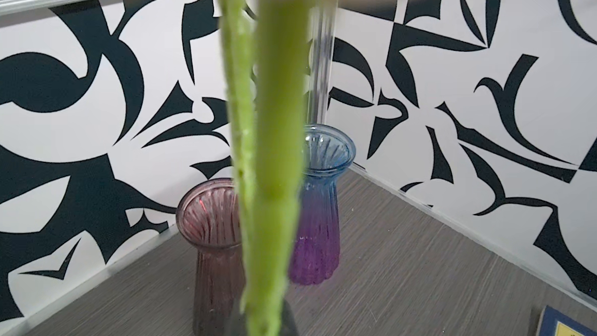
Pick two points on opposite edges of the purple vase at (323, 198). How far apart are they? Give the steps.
Physical span: about 23.3 cm
Edges: (313, 284), (332, 127)
Apparent span = sqrt((332 - 313)^2 + (284 - 127)^2) = 158 px
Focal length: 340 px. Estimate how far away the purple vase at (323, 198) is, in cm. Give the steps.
Distance = focal length * physical span / apparent span = 340 * 23.3 / 158 = 50.1 cm
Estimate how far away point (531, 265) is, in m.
0.607
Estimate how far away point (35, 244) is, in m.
0.486
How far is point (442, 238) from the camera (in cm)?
60.0
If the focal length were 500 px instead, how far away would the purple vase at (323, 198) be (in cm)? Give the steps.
Distance = focal length * physical span / apparent span = 500 * 23.3 / 158 = 73.7 cm
